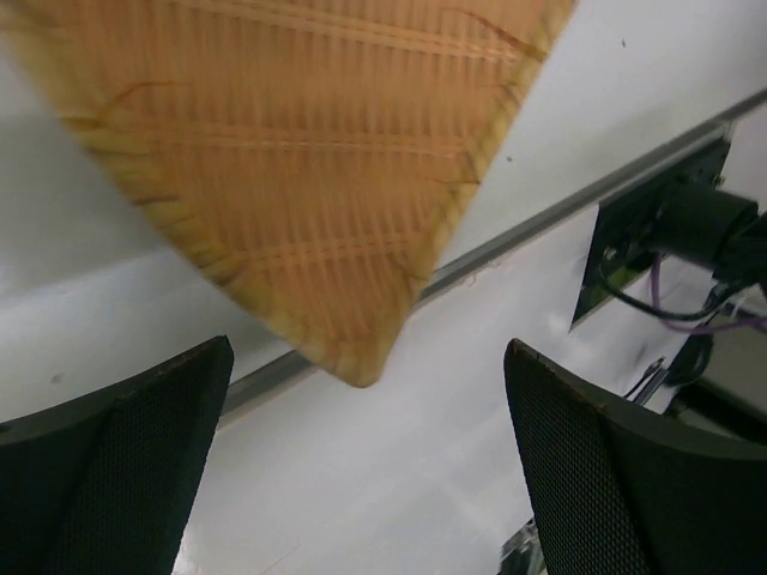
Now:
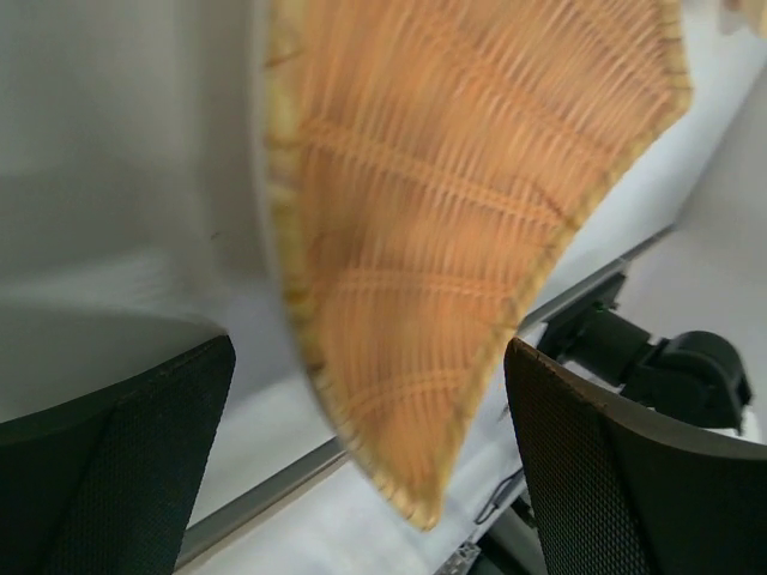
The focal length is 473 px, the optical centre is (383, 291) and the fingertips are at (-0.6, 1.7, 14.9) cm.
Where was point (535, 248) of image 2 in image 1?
[490, 90]
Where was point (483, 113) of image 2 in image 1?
out of view
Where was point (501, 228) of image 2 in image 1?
[440, 73]
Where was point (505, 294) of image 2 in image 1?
[460, 147]
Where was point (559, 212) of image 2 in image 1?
[514, 42]
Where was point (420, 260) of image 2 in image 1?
[330, 118]
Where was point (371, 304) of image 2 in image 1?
[265, 165]
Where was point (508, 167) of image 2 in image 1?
[428, 1]
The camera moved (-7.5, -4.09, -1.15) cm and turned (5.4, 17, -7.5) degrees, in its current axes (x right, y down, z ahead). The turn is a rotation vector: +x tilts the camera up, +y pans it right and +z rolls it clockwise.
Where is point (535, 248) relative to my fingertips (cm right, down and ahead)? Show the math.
In image 1: (490, 90)
Lens distortion: small
Without the rotation = (490, 90) rotated by (-5.4, -17, 7.5) degrees = (368, 151)
Parallax in x = 368 - 535 = -167 px
Pixels from centre = 368 - 383 = -15 px
Depth = (focal length × move right - pixels from centre × move ahead) / parallax = (473 × (-7.5) - (-15) × (-1.15)) / (-167) = (-3547.5 - 17.25) / (-167) = -3564.75 / (-167) = 21.3 cm
Right of the camera = (x - centre x) × depth / focal length = (535 - 383) × 21.3 / 473 = 6.8 cm
Down from the camera = (y - centre y) × depth / focal length = (248 - 291) × 21.3 / 473 = -1.9 cm
From the fingertips = (right, down, depth) - fingertips = (6.8, -1.9, 21.3) - (-0.6, 1.7, 14.9) = (7.4, -3.6, 6.4) cm
Between the fingers? no
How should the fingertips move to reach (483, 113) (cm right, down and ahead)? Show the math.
In image 1: out of view, so can't triangulate
Estimated depth ≈ 16.9 cm
Right of the camera = (x - centre x) × depth / focal length = (483 - 383) × 16.9 / 473 = 3.6 cm
Down from the camera = (y - centre y) × depth / focal length = (113 - 291) × 16.9 / 473 = -6.4 cm
From the fingertips = (right, down, depth) - fingertips = (3.6, -6.4, 16.9) - (-0.6, 1.7, 14.9) = (4.2, -8.1, 2.0) cm
Between the fingers? no
